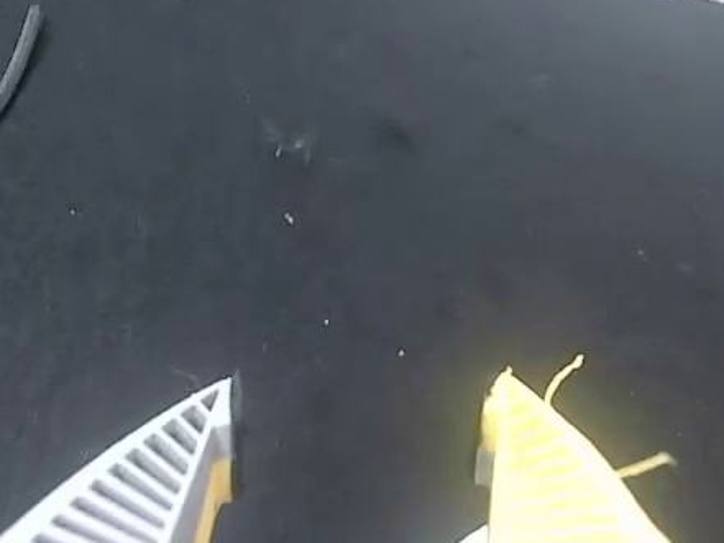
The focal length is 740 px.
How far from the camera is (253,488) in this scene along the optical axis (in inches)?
8.04

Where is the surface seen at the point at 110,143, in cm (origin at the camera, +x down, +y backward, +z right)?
(-4.5, -25.5, -8.7)

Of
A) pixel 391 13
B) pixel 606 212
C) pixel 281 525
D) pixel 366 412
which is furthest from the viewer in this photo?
pixel 391 13

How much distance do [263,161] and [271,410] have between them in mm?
97

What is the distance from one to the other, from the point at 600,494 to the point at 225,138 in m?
0.209

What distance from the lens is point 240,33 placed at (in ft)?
1.001

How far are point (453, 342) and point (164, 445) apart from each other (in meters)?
0.160

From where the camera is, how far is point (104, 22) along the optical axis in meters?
0.286

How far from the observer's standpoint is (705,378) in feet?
0.903

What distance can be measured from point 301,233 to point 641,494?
13.6 cm

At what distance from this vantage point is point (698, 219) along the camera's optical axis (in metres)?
0.323

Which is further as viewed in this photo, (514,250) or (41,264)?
(514,250)

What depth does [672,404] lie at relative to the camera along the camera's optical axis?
10.39 inches

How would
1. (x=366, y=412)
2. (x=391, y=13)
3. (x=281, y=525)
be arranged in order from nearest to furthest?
(x=281, y=525)
(x=366, y=412)
(x=391, y=13)

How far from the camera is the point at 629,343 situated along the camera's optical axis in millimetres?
274

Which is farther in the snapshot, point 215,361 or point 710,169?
point 710,169

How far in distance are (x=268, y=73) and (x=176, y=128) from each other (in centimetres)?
5.1

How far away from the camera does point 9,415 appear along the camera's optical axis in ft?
0.634

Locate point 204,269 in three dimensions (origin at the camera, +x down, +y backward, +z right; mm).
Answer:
(-1, -237, -51)

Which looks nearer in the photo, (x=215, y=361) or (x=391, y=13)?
(x=215, y=361)

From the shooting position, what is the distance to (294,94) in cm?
29.5

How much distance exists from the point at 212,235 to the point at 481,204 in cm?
10.7

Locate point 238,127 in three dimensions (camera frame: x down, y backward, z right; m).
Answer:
(-0.054, -0.276, -0.046)
